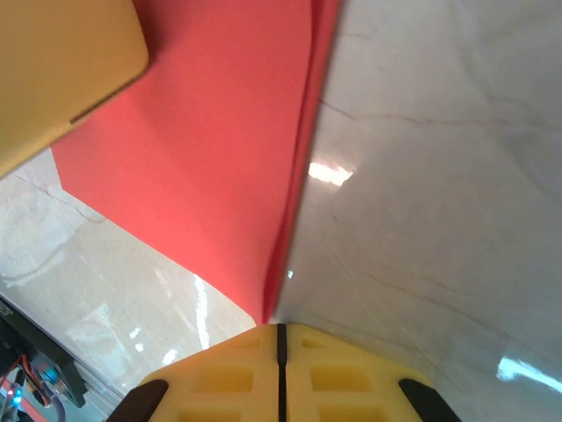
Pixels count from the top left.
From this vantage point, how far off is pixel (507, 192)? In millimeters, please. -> 49 mm or so.
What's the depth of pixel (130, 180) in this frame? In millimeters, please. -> Maybe 101 mm.
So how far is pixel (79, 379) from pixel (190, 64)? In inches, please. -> Around 12.0 in, point to point.
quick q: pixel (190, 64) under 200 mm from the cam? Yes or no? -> Yes.
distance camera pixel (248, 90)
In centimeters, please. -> It's roughly 6.5 cm from the lens.
